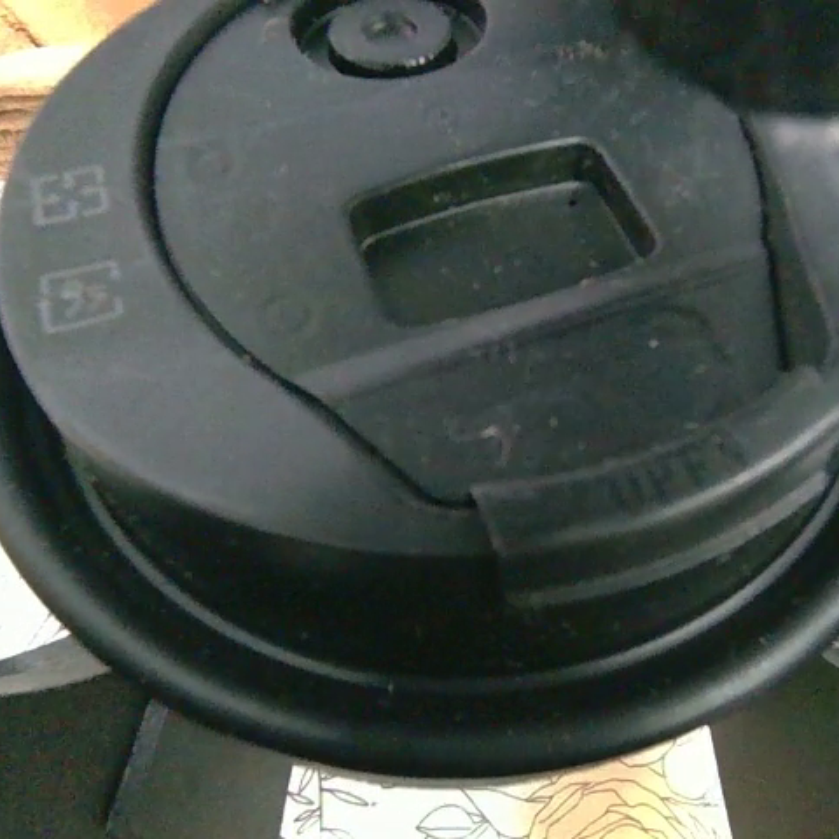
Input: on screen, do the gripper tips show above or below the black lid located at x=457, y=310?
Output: below
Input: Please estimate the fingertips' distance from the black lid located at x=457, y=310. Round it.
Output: roughly 10 cm
